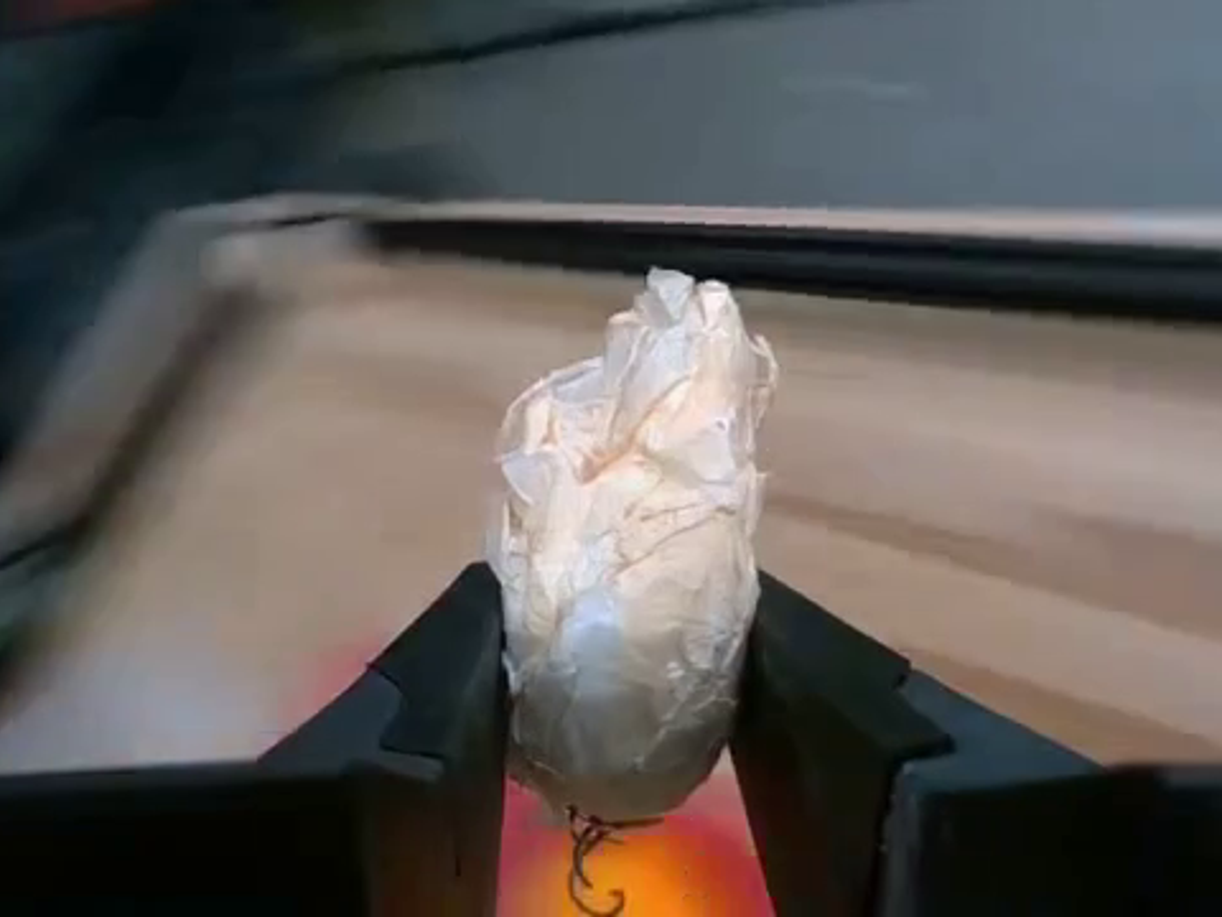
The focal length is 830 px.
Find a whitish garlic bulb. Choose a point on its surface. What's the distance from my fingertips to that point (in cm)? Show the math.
Where the fingertips would meet: pixel (638, 602), depth: about 10.9 cm
Whitish garlic bulb: pixel (632, 546), depth: about 8.9 cm
Forward = object depth - fingertip depth = 8.9 - 10.9 = -2.0 cm
Right of the fingertips: about -0.3 cm
Down from the fingertips: about -0.9 cm
Distance = sqrt(forward^2 + right^2 + down^2) = sqrt((-2.0)^2 + (-0.3)^2 + (-0.9)^2) = 2.2 cm
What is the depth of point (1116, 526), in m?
0.242
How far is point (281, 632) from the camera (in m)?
0.409
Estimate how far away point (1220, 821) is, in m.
0.036
